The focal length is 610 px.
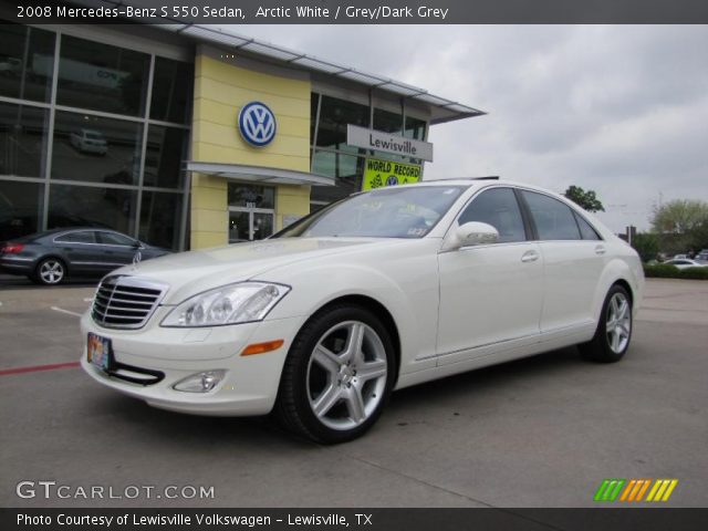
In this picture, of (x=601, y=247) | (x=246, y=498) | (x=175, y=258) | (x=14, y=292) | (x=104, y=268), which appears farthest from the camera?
(x=104, y=268)

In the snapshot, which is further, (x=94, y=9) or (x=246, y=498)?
(x=94, y=9)

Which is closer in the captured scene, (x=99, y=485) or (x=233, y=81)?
(x=99, y=485)

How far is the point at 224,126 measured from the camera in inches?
711

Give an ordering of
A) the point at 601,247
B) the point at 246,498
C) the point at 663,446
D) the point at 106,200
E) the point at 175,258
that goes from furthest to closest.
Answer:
the point at 106,200 → the point at 601,247 → the point at 175,258 → the point at 663,446 → the point at 246,498

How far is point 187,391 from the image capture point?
3000 millimetres

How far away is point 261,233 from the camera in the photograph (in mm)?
19359

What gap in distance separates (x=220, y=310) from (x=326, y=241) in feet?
3.74

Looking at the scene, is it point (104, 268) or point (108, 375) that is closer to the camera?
point (108, 375)

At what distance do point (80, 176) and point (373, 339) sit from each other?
50.9 feet

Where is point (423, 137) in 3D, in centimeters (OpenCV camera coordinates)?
(286, -528, 2509)

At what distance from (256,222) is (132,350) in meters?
16.3

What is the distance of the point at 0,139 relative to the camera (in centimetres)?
1543

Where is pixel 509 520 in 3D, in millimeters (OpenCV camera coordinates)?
(632, 1038, 2473)

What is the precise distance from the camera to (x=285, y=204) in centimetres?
1972

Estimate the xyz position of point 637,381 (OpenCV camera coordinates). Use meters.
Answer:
(2.23, 0.91, 4.77)

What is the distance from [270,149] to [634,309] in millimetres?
15097

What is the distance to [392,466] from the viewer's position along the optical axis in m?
3.00

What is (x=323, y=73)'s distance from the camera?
20.3 metres

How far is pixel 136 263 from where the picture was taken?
399cm

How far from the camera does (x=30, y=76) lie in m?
15.7

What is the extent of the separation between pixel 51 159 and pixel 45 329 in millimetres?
10749

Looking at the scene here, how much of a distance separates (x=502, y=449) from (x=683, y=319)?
717 centimetres
